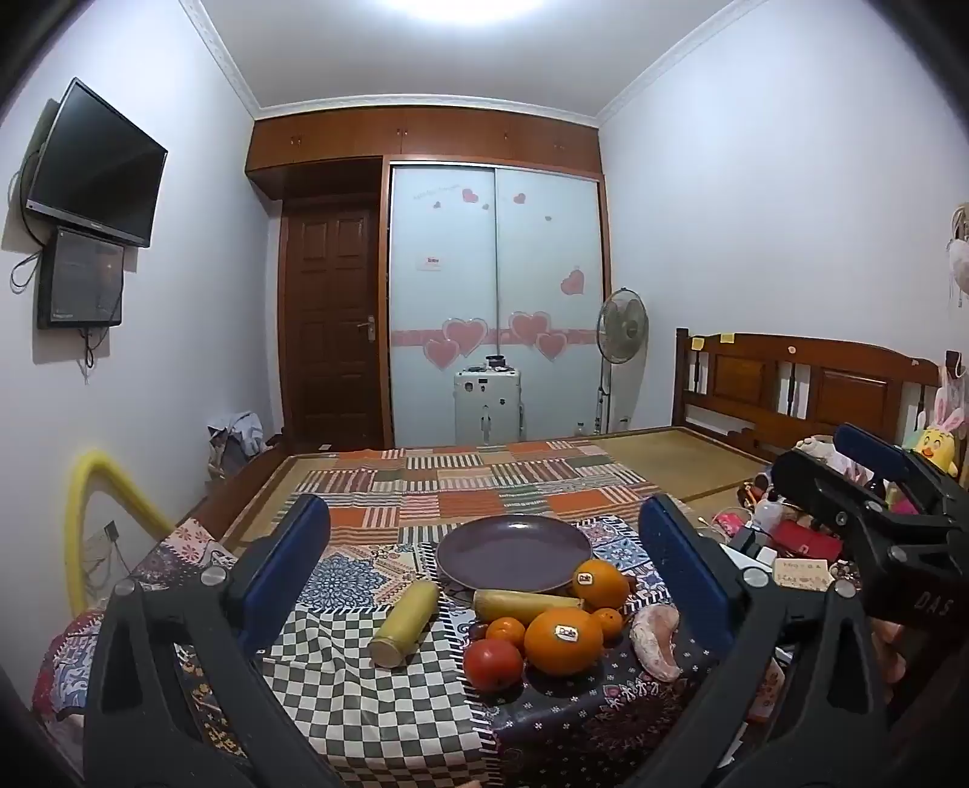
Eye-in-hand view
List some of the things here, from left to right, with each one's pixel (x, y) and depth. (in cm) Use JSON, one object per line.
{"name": "yellow foam tube", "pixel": [399, 634], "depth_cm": 27.8}
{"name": "white suitcase", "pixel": [487, 400], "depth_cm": 203.8}
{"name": "yellow foam tube", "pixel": [489, 605], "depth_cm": 31.6}
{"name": "red tomato", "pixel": [490, 665], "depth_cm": 23.3}
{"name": "orange fruit", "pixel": [510, 629], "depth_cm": 28.5}
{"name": "dark round plate", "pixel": [522, 553], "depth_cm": 45.5}
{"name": "orange fruit", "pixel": [559, 642], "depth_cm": 24.0}
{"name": "orange fruit", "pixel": [598, 582], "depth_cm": 32.0}
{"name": "orange fruit", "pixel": [611, 622], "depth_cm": 28.9}
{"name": "electric fan", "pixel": [622, 321], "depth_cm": 197.3}
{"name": "peeled pomelo segment", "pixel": [653, 628], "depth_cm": 27.1}

